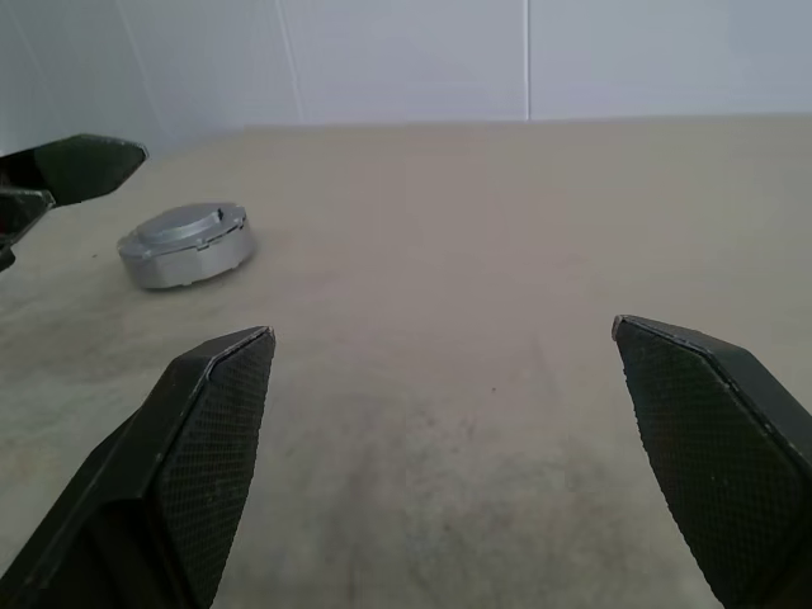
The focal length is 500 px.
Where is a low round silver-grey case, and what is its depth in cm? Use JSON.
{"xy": [187, 246], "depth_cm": 31.6}
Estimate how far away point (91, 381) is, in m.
0.256
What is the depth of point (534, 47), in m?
0.639
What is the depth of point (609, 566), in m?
0.146
